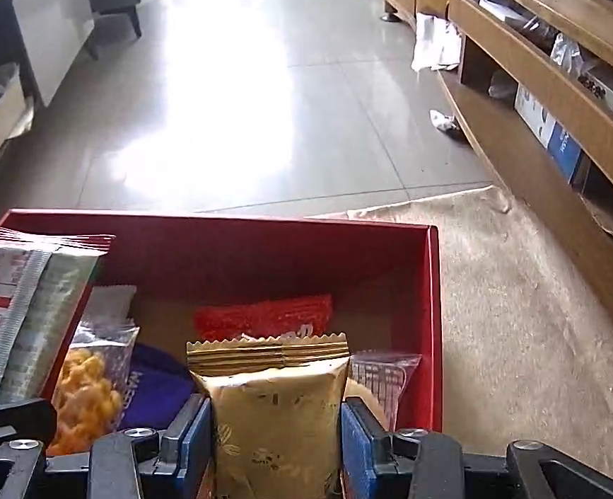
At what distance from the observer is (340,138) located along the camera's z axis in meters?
1.011

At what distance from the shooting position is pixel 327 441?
0.420 feet

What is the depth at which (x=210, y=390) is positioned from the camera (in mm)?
132

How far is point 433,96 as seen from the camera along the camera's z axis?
1.140m

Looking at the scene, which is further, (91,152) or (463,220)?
(91,152)

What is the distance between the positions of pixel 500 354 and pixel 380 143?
2.442 feet

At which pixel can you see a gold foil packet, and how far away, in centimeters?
(274, 412), 13.1 centimeters

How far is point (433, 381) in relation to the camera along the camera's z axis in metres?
0.211

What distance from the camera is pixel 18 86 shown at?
0.878 meters

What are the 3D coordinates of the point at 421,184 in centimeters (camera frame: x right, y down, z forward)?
(19.6, -11.3, 88.6)

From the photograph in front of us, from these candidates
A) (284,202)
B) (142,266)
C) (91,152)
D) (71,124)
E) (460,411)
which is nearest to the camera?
(460,411)

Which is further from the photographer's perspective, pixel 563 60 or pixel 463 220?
pixel 563 60

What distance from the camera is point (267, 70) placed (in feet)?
4.187

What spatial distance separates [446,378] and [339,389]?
0.169 m

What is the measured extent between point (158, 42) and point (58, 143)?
0.606 m

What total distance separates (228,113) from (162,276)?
84.7 centimetres

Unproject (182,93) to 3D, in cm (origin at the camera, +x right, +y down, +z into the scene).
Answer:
(-29.3, -37.5, 120.0)

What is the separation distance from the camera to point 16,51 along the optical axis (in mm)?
875
